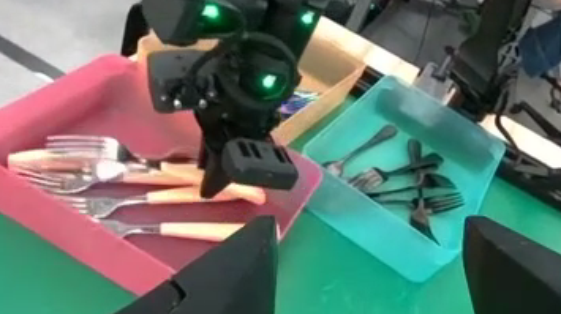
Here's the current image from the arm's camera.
1. How far should the end effector advance along its axis to be level with the tan handle seen at <198, 231>?
32.1 centimeters
2. Looking at the image, does the tan handle seen at <198, 231> sit to the right of the end effector? Return a boolean.
false
